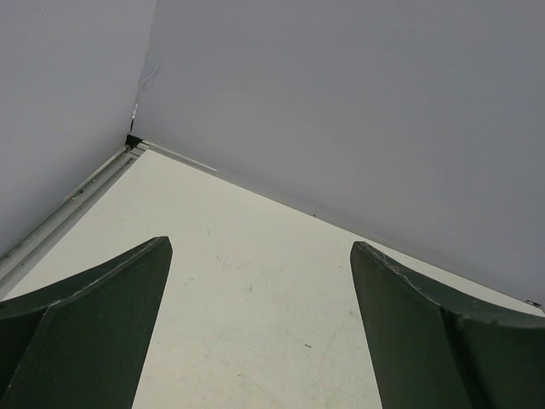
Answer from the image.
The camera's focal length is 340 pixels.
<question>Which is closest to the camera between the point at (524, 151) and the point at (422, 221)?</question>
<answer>The point at (524, 151).</answer>
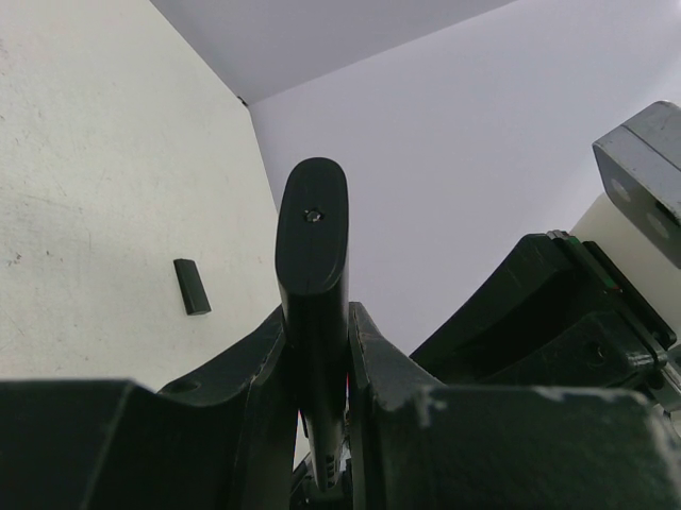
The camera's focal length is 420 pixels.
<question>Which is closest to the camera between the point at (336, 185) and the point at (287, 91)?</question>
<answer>The point at (336, 185).</answer>
